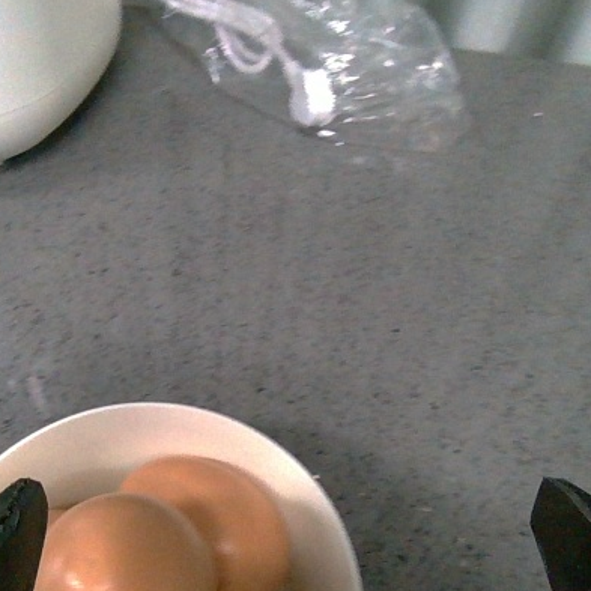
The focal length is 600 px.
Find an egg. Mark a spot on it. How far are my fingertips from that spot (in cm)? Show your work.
Where the fingertips would meet: at (278, 497), depth ≈ 10.0 cm
Egg: at (224, 501), depth ≈ 17.3 cm
Ahead = object depth − fingertip depth = 17.3 − 10.0 = 7.3 cm
Right of the fingertips ≈ -1.0 cm
Down from the fingertips ≈ 1.8 cm
Distance = √(ahead² + right² + down²) = √(7.3² + (-1.0)² + 1.8²) = 7.6 cm
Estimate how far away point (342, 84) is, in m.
0.36
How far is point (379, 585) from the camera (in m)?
0.20
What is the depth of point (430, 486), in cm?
22.7
